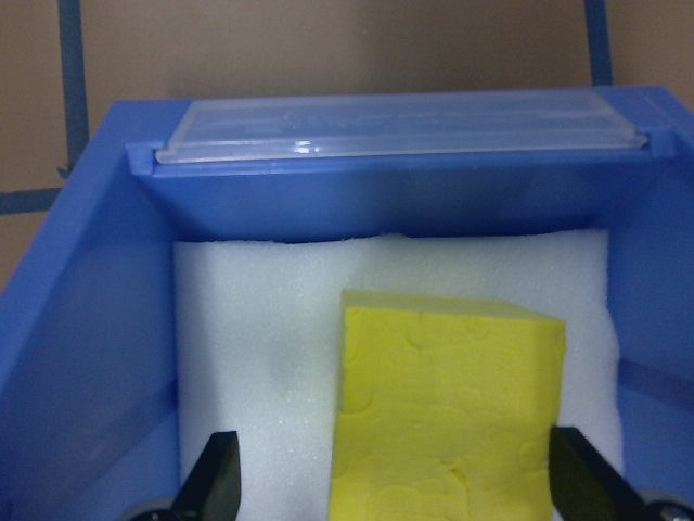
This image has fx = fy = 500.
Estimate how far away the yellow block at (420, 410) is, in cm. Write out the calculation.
Real size ≈ 6.2 cm
Endpoints: (340, 405), (556, 420)
Apparent size = √((556 − 340)² + (420 − 405)²) = 217 px
Distance from the camera = focal length × real size ÷ apparent size = 500 × 6.2 ÷ 217 = 14.3 cm
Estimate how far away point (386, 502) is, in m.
0.141
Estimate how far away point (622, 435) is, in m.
0.194
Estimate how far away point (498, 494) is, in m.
0.142
